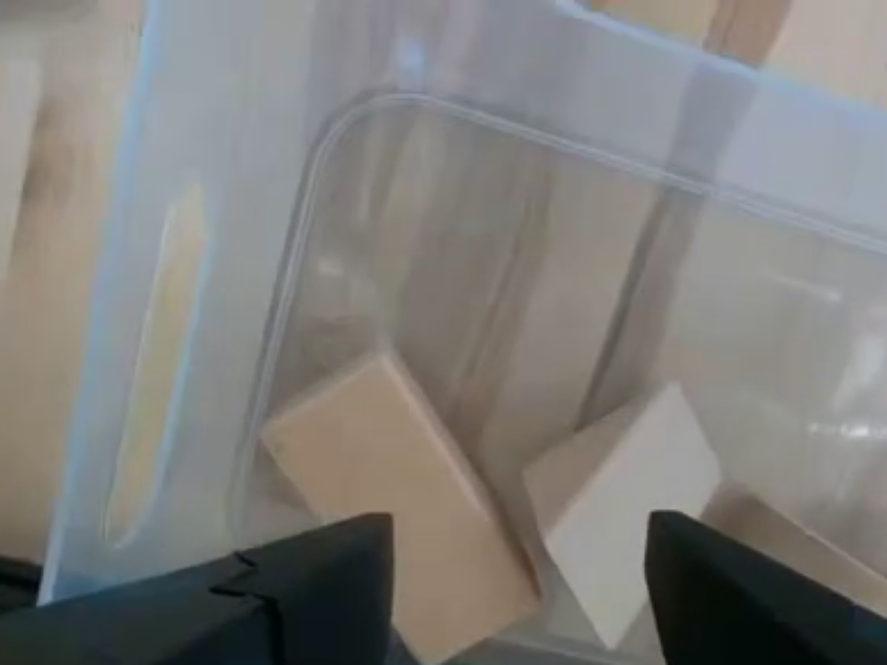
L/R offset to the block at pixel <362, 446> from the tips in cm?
2.9 to the left
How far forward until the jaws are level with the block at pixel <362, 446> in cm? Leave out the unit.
4.6
